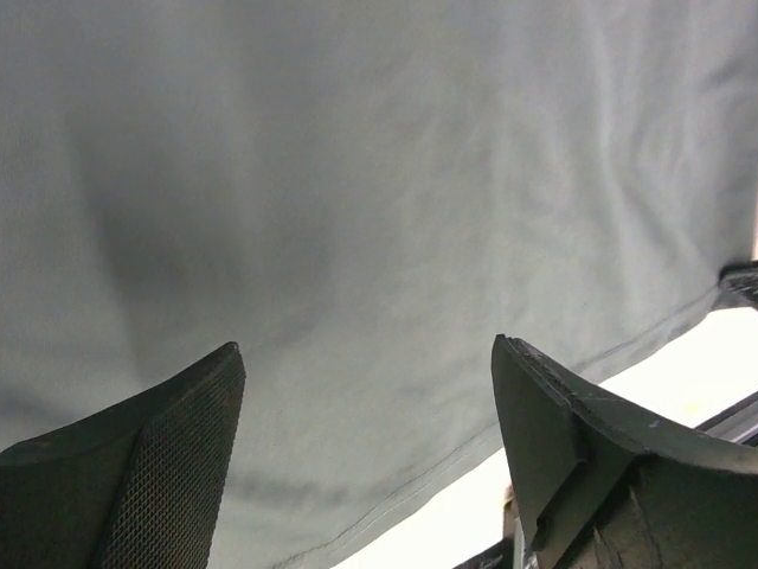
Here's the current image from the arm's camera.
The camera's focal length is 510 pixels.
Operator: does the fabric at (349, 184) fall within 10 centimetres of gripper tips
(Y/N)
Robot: Y
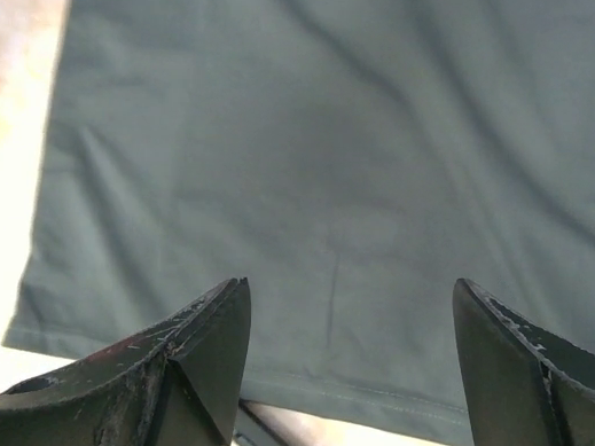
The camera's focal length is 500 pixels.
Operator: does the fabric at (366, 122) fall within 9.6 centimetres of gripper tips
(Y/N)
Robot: N
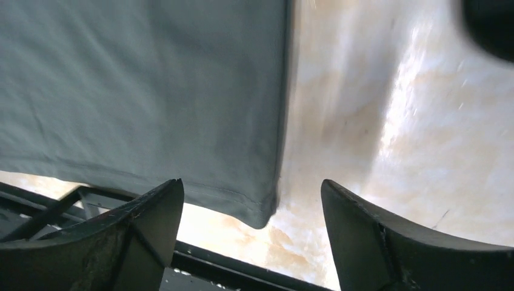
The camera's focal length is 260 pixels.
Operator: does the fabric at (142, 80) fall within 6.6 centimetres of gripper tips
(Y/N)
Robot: N
